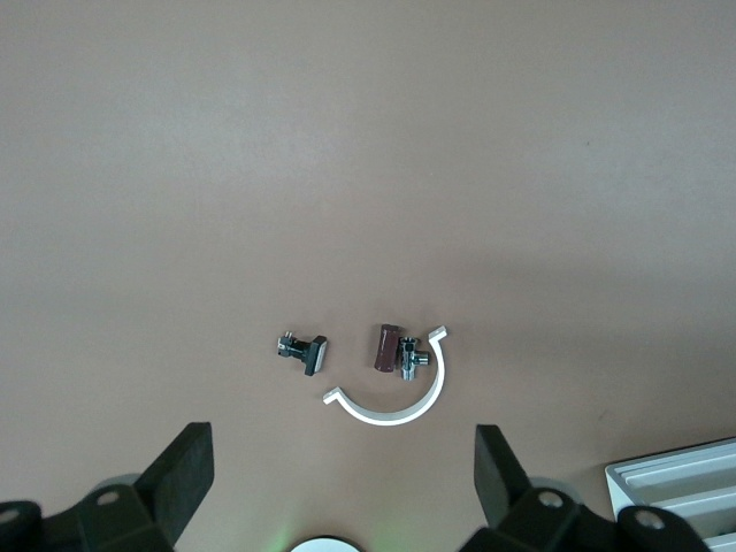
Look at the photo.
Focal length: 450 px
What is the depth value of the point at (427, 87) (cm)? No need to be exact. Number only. 57
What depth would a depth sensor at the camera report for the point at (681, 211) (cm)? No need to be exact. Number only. 59
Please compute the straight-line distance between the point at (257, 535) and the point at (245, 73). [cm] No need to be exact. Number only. 68
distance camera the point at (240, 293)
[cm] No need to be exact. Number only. 62
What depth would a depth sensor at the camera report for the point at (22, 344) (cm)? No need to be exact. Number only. 65
